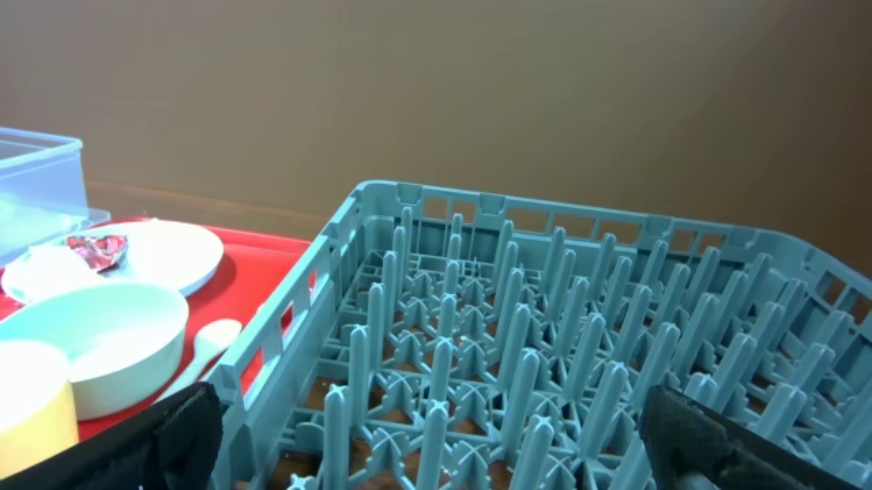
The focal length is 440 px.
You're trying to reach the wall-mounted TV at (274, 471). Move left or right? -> No wall-mounted TV in view.
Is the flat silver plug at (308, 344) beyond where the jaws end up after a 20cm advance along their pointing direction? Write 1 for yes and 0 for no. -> Can't see any flat silver plug.
